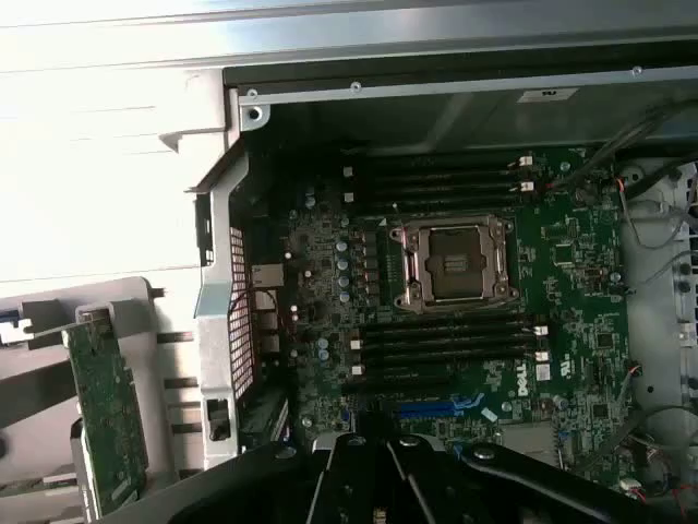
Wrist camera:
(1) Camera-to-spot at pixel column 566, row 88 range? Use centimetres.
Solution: approx. 24.0 cm
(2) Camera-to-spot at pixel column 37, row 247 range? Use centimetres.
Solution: approx. 37.0 cm
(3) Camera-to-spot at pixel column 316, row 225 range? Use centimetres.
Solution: approx. 35.6 cm
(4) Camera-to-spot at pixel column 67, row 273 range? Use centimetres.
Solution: approx. 37.0 cm
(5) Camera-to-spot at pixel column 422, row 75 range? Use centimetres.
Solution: approx. 21.8 cm
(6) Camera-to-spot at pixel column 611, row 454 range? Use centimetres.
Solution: approx. 35.4 cm
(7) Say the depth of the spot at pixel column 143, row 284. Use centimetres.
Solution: approx. 36.7 cm
